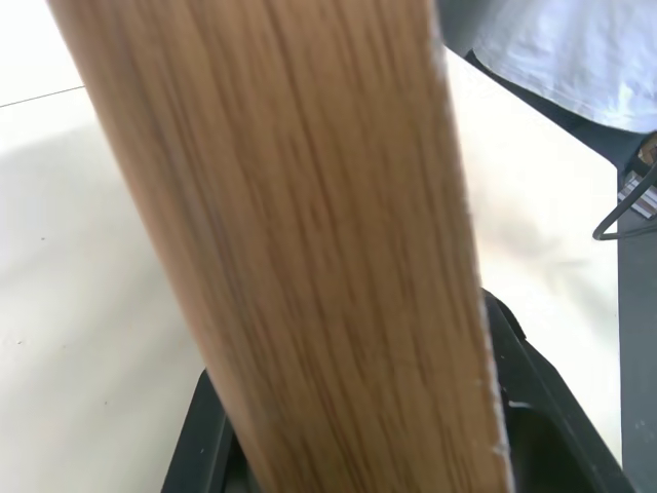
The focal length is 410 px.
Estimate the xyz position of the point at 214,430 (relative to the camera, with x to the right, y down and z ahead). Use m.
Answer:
(-0.017, 0.028, 0.061)

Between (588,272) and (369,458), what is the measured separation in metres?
0.350

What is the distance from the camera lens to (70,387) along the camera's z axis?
15.0 cm

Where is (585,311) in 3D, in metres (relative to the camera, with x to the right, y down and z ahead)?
(0.196, 0.048, 0.303)

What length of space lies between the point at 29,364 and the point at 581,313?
1.109 ft

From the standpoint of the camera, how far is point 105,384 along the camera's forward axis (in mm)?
155

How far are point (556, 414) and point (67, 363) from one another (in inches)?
6.56

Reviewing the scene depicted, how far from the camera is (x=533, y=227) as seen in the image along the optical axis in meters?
0.343

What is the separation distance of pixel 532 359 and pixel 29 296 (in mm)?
186

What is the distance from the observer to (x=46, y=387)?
0.484 feet

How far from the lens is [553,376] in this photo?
0.066 m

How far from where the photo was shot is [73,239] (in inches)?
7.36

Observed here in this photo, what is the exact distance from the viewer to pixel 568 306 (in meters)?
0.299

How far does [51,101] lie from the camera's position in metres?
0.234

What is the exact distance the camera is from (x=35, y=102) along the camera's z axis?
229 mm

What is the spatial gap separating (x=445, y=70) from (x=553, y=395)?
0.052 m

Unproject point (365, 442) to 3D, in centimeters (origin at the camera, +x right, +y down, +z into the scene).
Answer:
(0.5, 2.8, 5.8)

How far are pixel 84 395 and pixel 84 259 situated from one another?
0.063 metres
